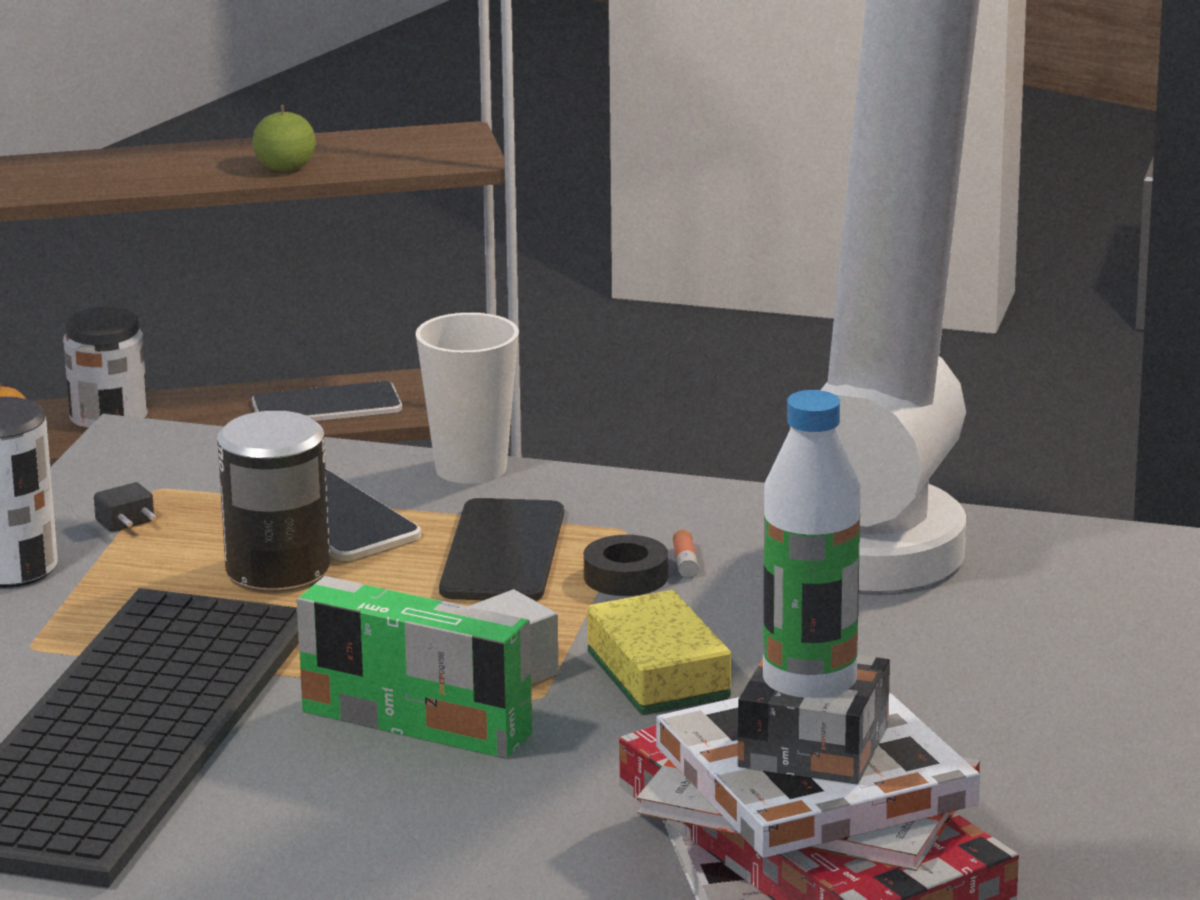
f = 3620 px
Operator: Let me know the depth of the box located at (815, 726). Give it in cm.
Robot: 210 centimetres.
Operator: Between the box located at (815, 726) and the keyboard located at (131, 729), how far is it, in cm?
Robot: 48 centimetres.
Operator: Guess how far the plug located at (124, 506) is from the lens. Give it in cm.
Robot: 263 centimetres.
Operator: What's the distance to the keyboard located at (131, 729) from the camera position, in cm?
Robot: 233 centimetres.
